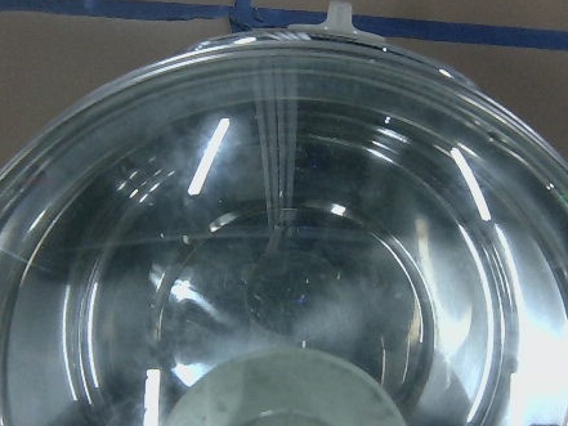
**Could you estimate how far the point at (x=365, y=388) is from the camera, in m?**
0.157 metres.

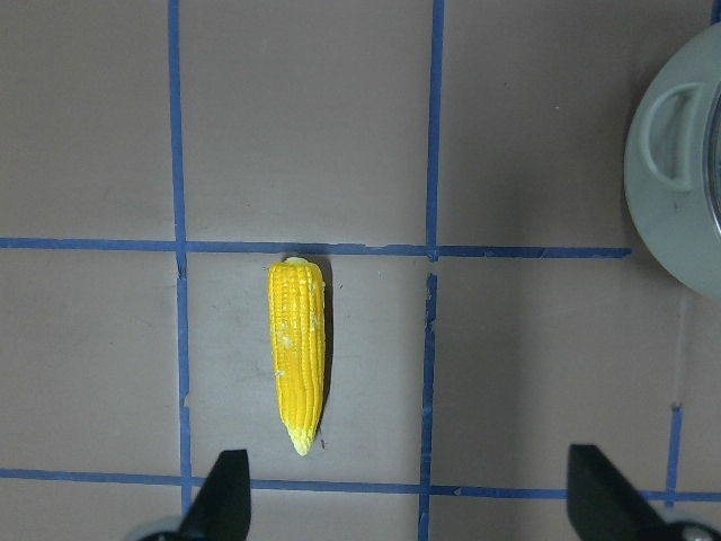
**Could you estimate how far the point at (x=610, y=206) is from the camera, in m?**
0.477 metres.

